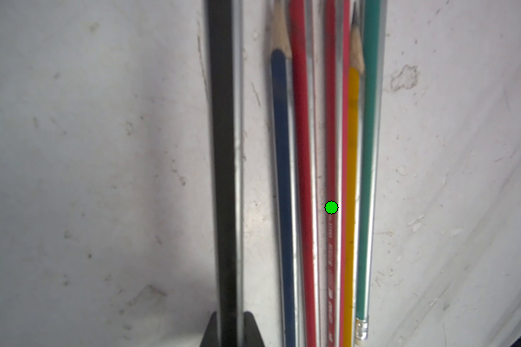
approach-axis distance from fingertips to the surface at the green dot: 2.1cm
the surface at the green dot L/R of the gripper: right
